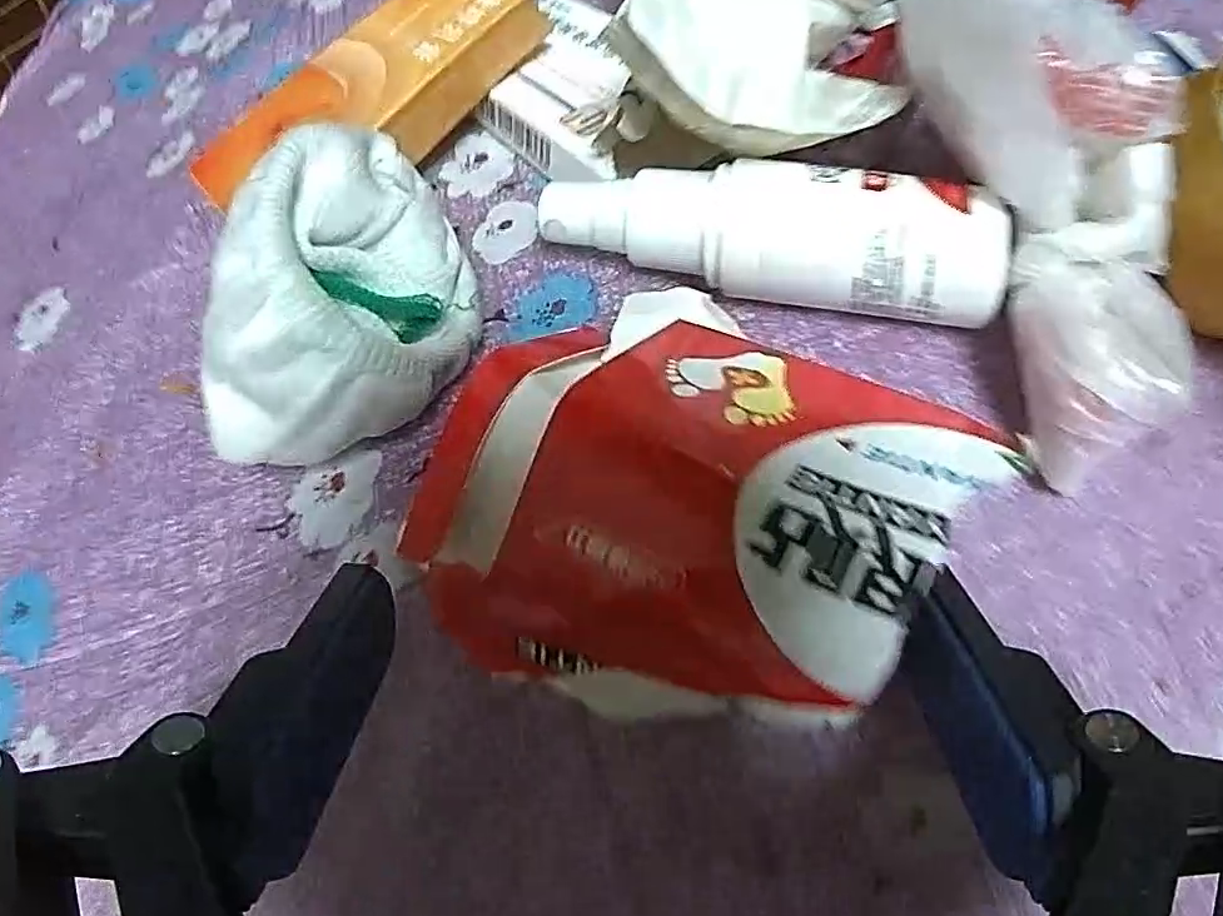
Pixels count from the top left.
Input: How far is it from the white bottle located at (786, 233) over to the orange box located at (411, 69)?
Output: 0.107 m
Input: The white bottle located at (786, 233): how wide?
Output: 0.029 m
Input: Estimate how far from the lens the white bottle located at (786, 233) is.
Output: 0.149 m
